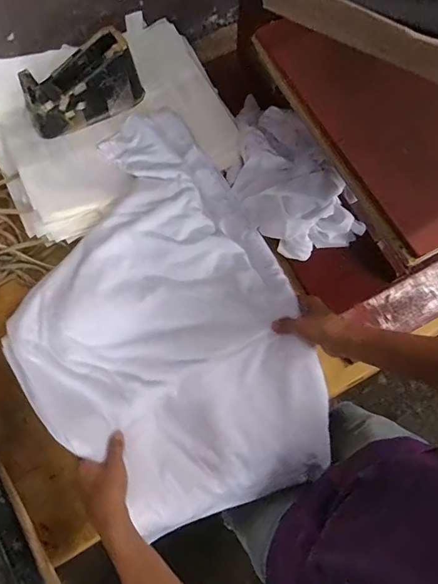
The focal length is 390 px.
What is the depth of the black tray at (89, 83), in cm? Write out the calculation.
Opposite edges: (26, 107), (133, 62)
True span ≈ 20.5 cm
Span in the image = √((133 − 26)² + (107 − 62)²) = 116 px
Distance from the camera = focal length × true span / span in the image = 390 × 20.5 / 116 = 68.9 cm
